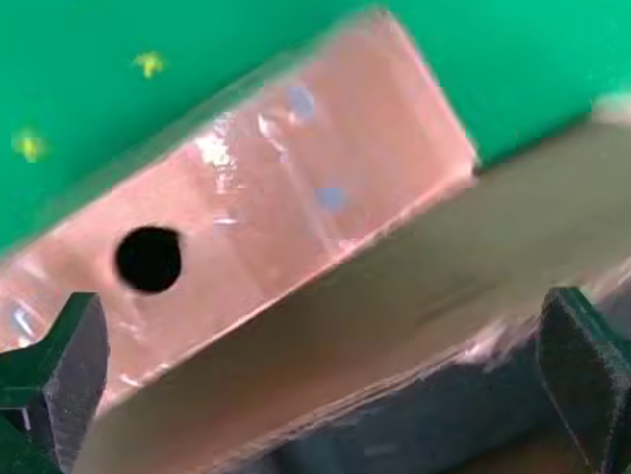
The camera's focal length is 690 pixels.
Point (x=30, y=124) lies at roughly 34.5 cm from the camera.
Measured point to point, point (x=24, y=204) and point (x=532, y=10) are 28.9 cm apart.
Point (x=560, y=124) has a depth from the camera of 39.7 cm.
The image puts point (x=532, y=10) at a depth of 38.0 cm.
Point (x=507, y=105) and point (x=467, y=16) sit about 5.3 cm from each other.
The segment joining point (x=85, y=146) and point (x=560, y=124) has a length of 26.1 cm.
